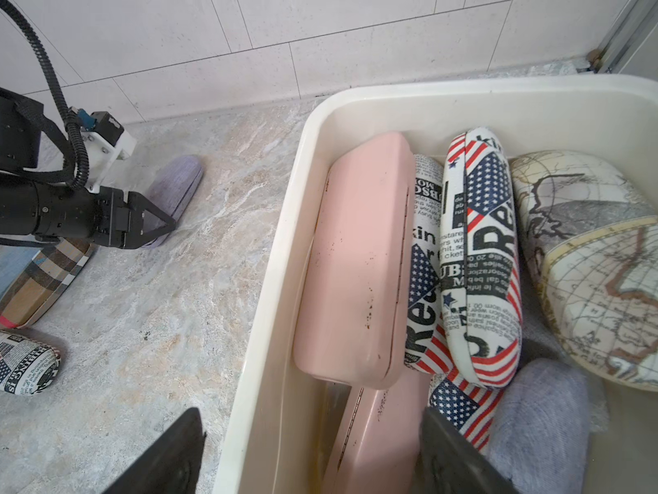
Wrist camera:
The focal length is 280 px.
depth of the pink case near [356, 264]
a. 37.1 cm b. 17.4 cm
b
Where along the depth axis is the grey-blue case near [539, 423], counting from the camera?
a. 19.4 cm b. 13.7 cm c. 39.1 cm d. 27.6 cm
b
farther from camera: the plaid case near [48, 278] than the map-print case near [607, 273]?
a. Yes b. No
a
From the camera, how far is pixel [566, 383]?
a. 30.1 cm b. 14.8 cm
b
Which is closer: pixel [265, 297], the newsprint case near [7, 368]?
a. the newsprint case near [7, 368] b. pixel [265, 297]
b
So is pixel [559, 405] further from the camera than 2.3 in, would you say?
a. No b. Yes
b
